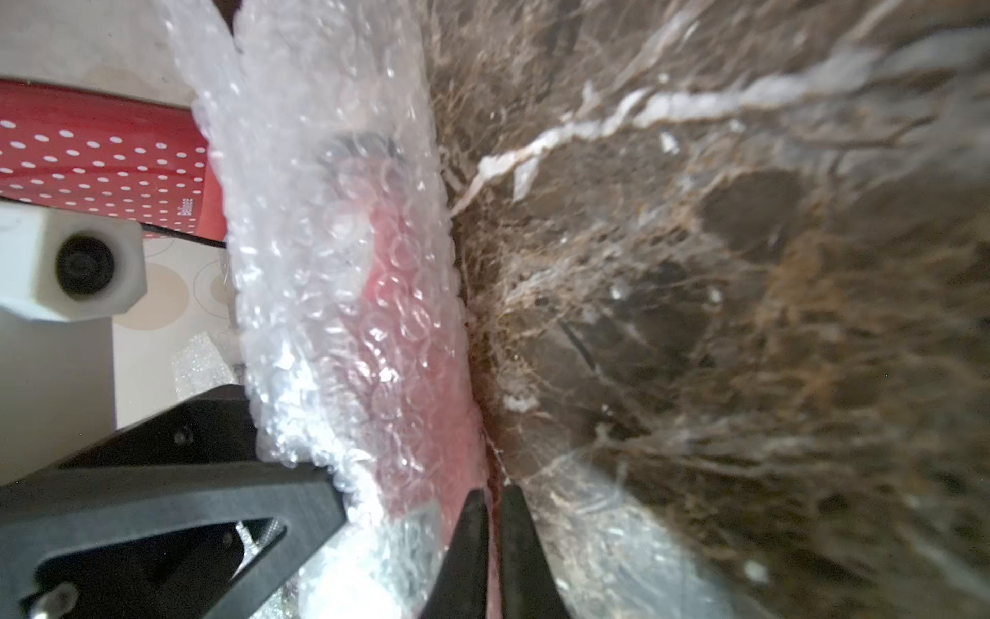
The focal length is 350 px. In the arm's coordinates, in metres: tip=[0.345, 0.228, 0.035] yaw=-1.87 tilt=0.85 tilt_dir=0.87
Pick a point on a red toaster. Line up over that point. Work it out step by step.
Red toaster: at (96, 160)
Spot straight below the gripper: (550, 467)
Gap right in the picture ≈ -0.350 m
Gap up in the picture ≈ 0.125 m
Picture right, in the arm's axes = (cos(yaw), sin(yaw)) = (cos(-1.87), sin(-1.87)) = (-0.295, -0.956)
Picture up, in the arm's axes = (-sin(yaw), cos(yaw)) = (0.956, -0.295)
Move = gap right × picture right + gap up × picture up = -0.350 × (-0.295, -0.956) + 0.125 × (0.956, -0.295) = (0.223, 0.298) m
New position = tip + move = (0.345, 0.228) + (0.223, 0.298) = (0.568, 0.526) m
Distance to move = √(0.223² + 0.298²) = 0.372 m
Lined up already (within 0.02 m)? 0.372 ≥ 0.02, so no
